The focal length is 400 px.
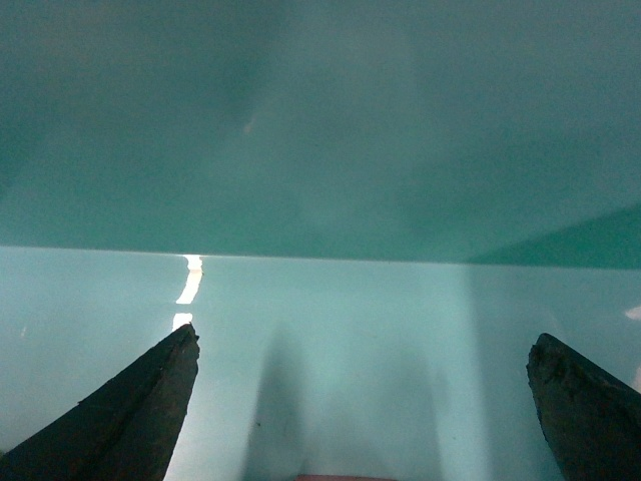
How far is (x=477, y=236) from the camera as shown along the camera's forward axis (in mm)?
124

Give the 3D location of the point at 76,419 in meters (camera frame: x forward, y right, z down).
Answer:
(0.068, -0.042, 0.029)

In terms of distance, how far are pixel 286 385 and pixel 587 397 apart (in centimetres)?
7.9

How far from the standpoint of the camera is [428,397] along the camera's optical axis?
0.399 ft

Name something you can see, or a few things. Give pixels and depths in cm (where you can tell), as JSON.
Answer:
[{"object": "box wall", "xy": [321, 130], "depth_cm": 8.9}, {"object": "block", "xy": [341, 480]}]

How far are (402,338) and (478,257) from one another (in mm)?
38

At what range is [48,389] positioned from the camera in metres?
0.127

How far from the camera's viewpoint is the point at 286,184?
0.345 feet

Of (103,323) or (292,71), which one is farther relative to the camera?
(103,323)

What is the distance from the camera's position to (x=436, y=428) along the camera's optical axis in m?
0.118

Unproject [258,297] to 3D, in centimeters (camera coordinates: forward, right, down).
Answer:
(13.6, -2.3, 1.6)

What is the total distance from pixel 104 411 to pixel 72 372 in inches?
2.94

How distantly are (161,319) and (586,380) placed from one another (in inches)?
4.74

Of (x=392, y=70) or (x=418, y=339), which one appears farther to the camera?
(x=418, y=339)

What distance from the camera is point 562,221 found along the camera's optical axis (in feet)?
0.377

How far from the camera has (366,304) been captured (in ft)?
0.438

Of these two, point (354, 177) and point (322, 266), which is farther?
point (322, 266)

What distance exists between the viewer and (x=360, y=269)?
0.139 m
